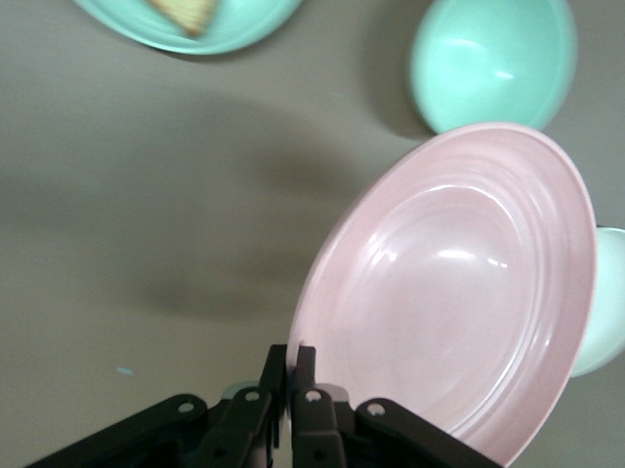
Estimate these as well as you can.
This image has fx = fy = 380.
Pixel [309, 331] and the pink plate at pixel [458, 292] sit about 8.5 cm from each other.
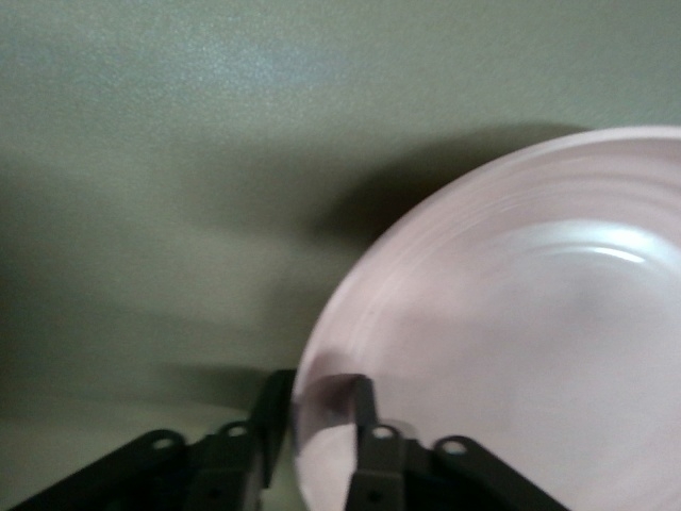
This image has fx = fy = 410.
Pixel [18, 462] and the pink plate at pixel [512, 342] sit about 20.1 cm from each other.
